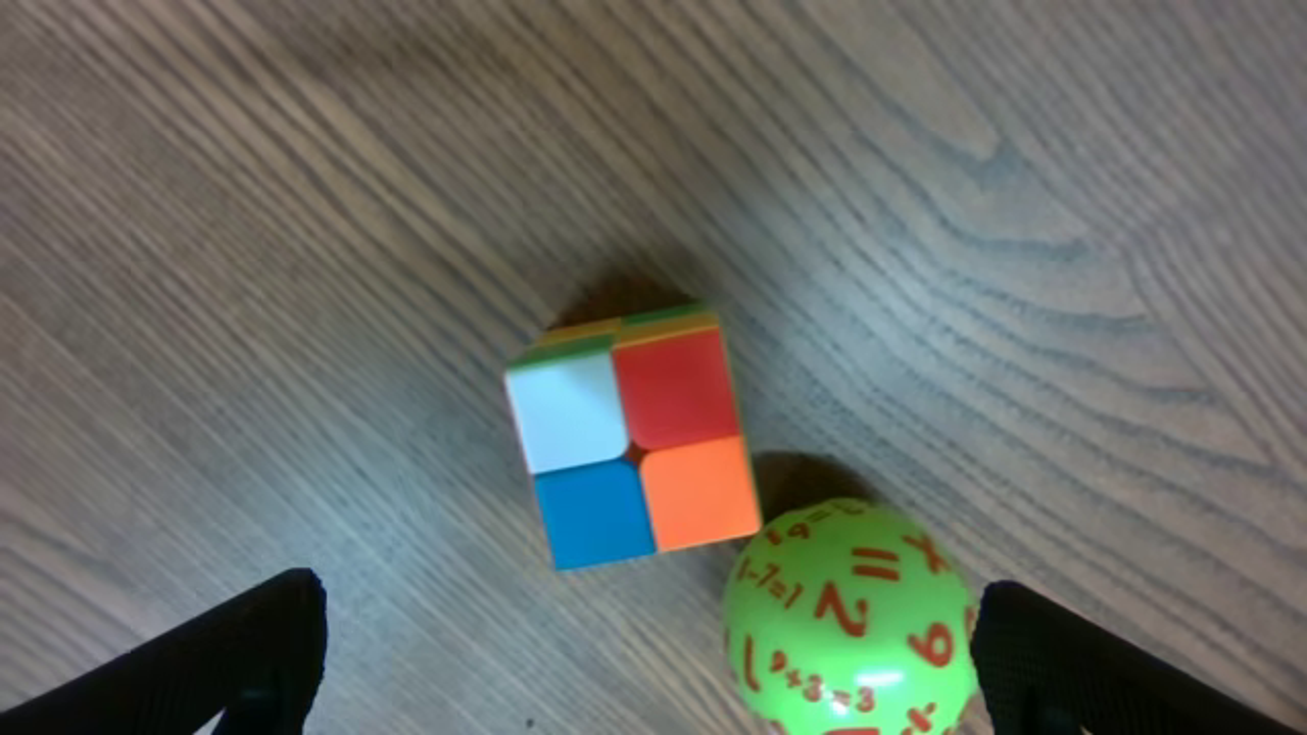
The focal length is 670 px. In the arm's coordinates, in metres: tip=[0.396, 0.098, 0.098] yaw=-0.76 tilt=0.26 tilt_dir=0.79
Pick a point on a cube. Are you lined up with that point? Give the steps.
Cube: at (627, 433)
Going straight down, the gripper lands at: (651, 472)
Offset right in the picture ~ -0.005 m
Offset up in the picture ~ 0.009 m
Picture right, in the arm's axes = (cos(yaw), sin(yaw)) = (cos(-0.76), sin(-0.76)) = (0.725, -0.689)
Picture up, in the arm's axes = (-sin(yaw), cos(yaw)) = (0.689, 0.725)
Move = offset right * picture right + offset up * picture up = -0.005 * (0.725, -0.689) + 0.009 * (0.689, 0.725) = (0.003, 0.010) m
New position = tip + move = (0.396, 0.098) + (0.003, 0.010) = (0.399, 0.108) m
Length of the move = sqrt(0.003**2 + 0.010**2) = 0.010 m
Lined up (within 0.02 m)? 0.010 < 0.02, so yes
